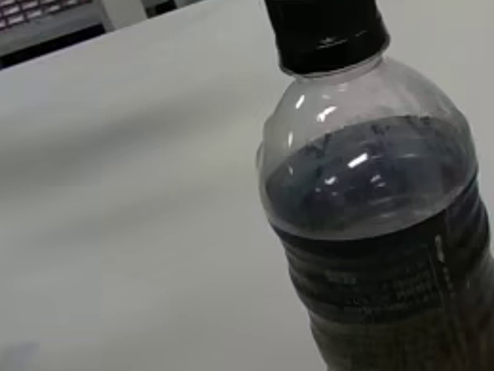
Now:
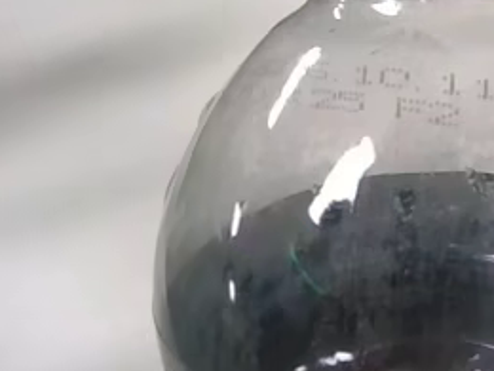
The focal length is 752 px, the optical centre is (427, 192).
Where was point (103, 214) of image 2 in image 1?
[163, 221]
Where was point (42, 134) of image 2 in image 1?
[109, 174]
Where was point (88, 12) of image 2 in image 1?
[131, 90]
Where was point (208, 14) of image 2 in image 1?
[226, 87]
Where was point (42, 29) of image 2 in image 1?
[97, 103]
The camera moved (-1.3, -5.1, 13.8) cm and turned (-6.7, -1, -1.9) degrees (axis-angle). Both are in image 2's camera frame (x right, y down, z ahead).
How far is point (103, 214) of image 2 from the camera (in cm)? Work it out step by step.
Same point in image 1: (163, 221)
Lens distortion: small
Corrected for the turn = (163, 221) rotated by (6.7, 1, 1.9) degrees = (178, 124)
Shift in y = 124 - 214 = -90 px
Pixels from centre = 124 - 192 = -68 px
Depth = (focal length * move down - pixels from centre * move ahead) / shift = (752 * (-5.1) - (-68) * 13.8) / (-90) = (-3835.2 - (-938.4)) / (-90) = -2896.8 / (-90) = 32.2 cm
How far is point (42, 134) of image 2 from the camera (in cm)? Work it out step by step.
Same point in image 1: (109, 174)
Lens distortion: small
Corrected for the turn = (109, 174) rotated by (6.7, 1, 1.9) degrees = (123, 75)
Shift in x = 123 - 42 = 81 px
Pixels from centre = 123 - 427 = -304 px
Depth = (focal length * move right - pixels from centre * move ahead) / shift = (752 * (-1.3) - (-304) * 13.8) / 81 = (-977.6 - (-4195.2)) / 81 = 3217.6 / 81 = 39.7 cm
